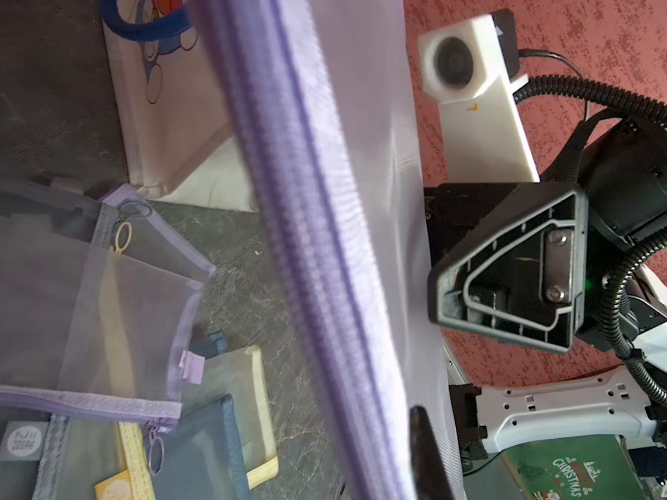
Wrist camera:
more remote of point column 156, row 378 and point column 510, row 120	Point column 156, row 378
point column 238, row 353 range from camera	41.4 centimeters
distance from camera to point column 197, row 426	36.7 centimeters
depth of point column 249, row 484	38.4 centimeters
